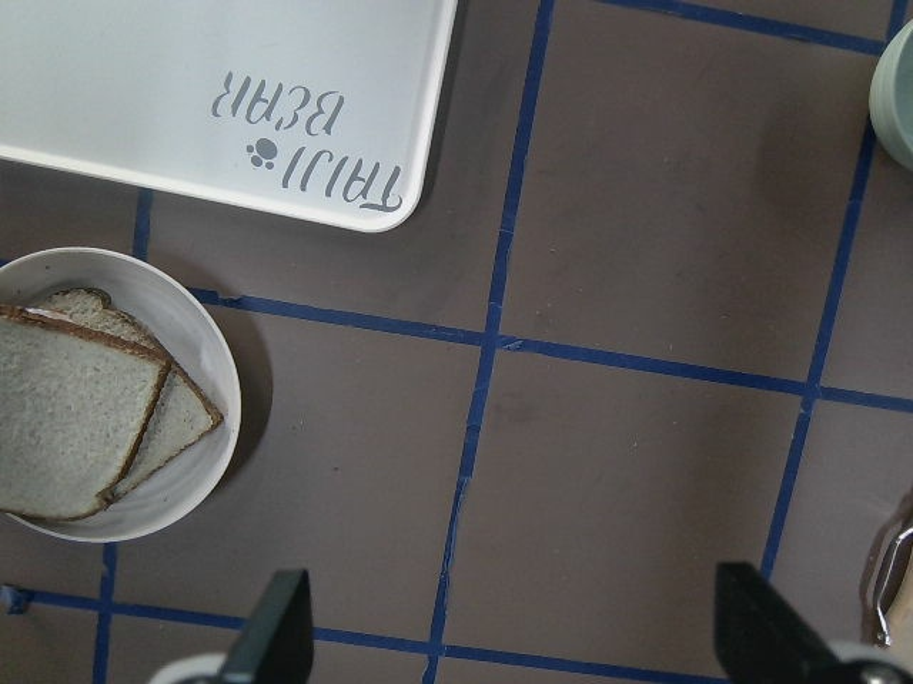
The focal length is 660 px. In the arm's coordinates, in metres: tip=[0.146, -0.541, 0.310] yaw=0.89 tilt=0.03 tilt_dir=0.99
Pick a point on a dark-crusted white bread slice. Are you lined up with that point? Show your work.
Dark-crusted white bread slice: pixel (80, 388)
Going straight down, the gripper lands at: (464, 384)
Error right in the picture: about -0.255 m
Error up in the picture: about 0.007 m
Picture right, in the arm's axes = (cos(yaw), sin(yaw)) = (cos(0.89), sin(0.89)) = (0.629, 0.777)
Picture up, in the arm's axes = (-sin(yaw), cos(yaw)) = (-0.777, 0.629)
Move = error right * picture right + error up * picture up = -0.255 * (0.629, 0.777) + 0.007 * (-0.777, 0.629) = (-0.166, -0.194) m
Target = tip + move = (0.146, -0.541) + (-0.166, -0.194) = (-0.020, -0.735) m
Distance to move = sqrt((-0.166)^2 + (-0.194)^2) = 0.255 m
Lined up (within 0.02 m)? 0.255 >= 0.02, so no
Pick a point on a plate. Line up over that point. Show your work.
Plate: pixel (150, 295)
Going straight down, the gripper lands at: (464, 384)
Error right in the picture: about -0.209 m
Error up in the picture: about 0.067 m
Picture right, in the arm's axes = (cos(yaw), sin(yaw)) = (cos(0.89), sin(0.89)) = (0.629, 0.777)
Picture up, in the arm's axes = (-sin(yaw), cos(yaw)) = (-0.777, 0.629)
Move = error right * picture right + error up * picture up = -0.209 * (0.629, 0.777) + 0.067 * (-0.777, 0.629) = (-0.184, -0.120) m
Target = tip + move = (0.146, -0.541) + (-0.184, -0.120) = (-0.038, -0.661) m
Distance to move = sqrt((-0.184)^2 + (-0.120)^2) = 0.220 m
Lined up to begin with (within 0.02 m)? 0.220 >= 0.02, so no
